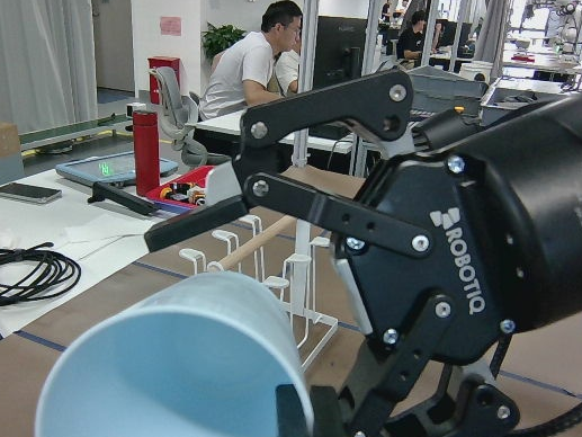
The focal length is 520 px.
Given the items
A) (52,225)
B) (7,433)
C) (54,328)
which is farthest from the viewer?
(52,225)

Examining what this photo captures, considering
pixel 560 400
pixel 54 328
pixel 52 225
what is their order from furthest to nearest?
pixel 52 225, pixel 54 328, pixel 560 400

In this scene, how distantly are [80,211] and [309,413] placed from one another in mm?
1241

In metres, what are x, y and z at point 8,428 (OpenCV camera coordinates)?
(-0.293, 0.218, 0.525)

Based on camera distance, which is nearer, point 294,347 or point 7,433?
point 294,347

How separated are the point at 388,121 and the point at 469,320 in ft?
0.256

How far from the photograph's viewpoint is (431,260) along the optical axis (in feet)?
0.616

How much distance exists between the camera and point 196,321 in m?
0.211

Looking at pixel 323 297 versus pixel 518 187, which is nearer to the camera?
pixel 518 187

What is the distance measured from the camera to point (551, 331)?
30.83 inches

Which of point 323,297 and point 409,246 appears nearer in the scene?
point 409,246

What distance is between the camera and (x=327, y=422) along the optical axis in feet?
0.437

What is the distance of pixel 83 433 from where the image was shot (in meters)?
0.166

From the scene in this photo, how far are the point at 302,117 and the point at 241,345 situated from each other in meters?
0.096

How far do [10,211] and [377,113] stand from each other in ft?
4.150

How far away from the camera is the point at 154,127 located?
133.8cm

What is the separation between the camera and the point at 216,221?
18.0 cm

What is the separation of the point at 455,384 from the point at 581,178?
0.090 m

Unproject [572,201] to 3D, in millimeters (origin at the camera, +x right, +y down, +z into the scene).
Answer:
(88, -5, 167)

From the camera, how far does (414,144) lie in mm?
203

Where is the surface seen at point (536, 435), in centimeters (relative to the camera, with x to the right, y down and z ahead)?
(10.2, 9.0, 21.8)

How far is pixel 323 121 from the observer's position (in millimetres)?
179

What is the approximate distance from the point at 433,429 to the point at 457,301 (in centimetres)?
5.4
